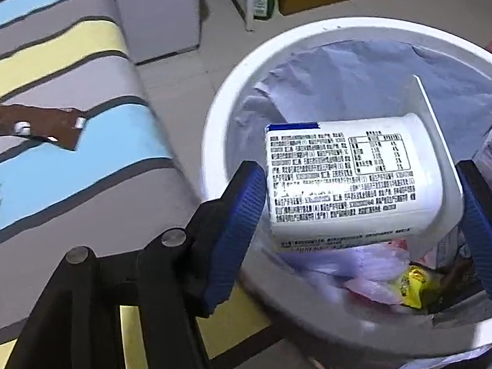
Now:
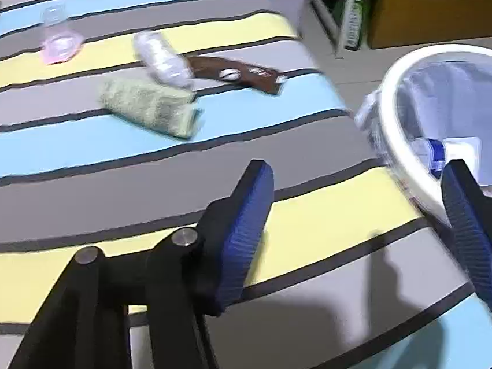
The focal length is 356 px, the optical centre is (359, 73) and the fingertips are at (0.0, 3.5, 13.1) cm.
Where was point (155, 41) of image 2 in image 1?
out of view
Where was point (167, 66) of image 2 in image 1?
out of view
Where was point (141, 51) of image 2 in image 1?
out of view
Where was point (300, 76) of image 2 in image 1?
[106, 112]
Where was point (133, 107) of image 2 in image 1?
out of view
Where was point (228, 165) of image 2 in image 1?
[22, 264]
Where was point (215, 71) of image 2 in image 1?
[12, 125]
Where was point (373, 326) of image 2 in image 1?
out of view
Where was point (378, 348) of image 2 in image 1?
out of view
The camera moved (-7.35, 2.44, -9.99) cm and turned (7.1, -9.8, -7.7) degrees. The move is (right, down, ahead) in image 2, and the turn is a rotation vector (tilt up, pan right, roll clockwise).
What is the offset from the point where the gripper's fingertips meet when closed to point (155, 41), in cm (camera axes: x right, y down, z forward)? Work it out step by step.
Match in image 1: out of view, so can't triangulate
Depth by eye ≈ 25.2 cm
Right of the camera ≈ -16.4 cm
Down from the camera ≈ -2.6 cm
From the fingertips = (right, down, depth) - fingertips = (-16.4, -2.6, 25.2) - (0.0, 3.5, 13.1) = (-16.4, -6.1, 12.1) cm
Between the fingers? no
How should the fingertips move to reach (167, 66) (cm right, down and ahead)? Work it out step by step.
Match in image 1: out of view, so can't triangulate
Depth by eye ≈ 24.1 cm
Right of the camera ≈ -14.5 cm
Down from the camera ≈ -0.5 cm
From the fingertips = (right, down, depth) - fingertips = (-14.5, -0.5, 24.1) - (0.0, 3.5, 13.1) = (-14.5, -4.0, 11.0) cm
Between the fingers? no
